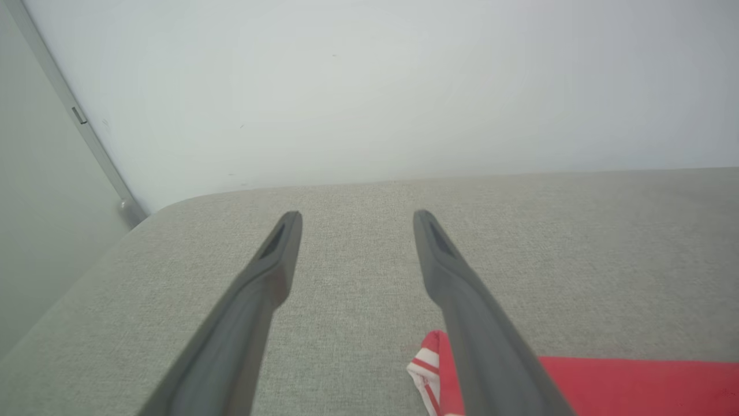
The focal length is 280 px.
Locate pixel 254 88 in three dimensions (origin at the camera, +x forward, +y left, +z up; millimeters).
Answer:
(557, 232, 216)

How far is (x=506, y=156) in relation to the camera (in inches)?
23.89

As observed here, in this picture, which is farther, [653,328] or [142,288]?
[142,288]

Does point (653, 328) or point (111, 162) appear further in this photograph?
point (111, 162)

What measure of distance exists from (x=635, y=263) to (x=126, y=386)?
0.440 metres

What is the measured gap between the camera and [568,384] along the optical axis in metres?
0.175

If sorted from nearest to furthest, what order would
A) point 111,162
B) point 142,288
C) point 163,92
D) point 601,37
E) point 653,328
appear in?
point 653,328, point 142,288, point 601,37, point 163,92, point 111,162

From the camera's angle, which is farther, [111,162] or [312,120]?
[111,162]

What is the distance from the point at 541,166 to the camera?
2.019ft

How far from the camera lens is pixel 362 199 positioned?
396 millimetres

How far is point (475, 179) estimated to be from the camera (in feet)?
1.377

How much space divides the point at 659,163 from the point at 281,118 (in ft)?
2.732

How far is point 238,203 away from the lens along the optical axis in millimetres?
423

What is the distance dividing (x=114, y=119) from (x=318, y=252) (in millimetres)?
648

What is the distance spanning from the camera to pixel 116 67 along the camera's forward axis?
21.48 inches

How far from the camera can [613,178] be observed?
1.289 ft

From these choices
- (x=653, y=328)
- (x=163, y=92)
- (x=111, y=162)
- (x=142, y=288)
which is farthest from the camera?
(x=111, y=162)

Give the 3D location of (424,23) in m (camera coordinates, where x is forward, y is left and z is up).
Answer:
(0.484, -0.091, 0.299)

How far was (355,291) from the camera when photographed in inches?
10.01

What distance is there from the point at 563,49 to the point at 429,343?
0.559m

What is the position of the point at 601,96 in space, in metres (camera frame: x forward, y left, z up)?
(0.536, -0.446, 0.196)

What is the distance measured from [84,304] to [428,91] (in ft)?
1.899

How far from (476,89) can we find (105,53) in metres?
0.733
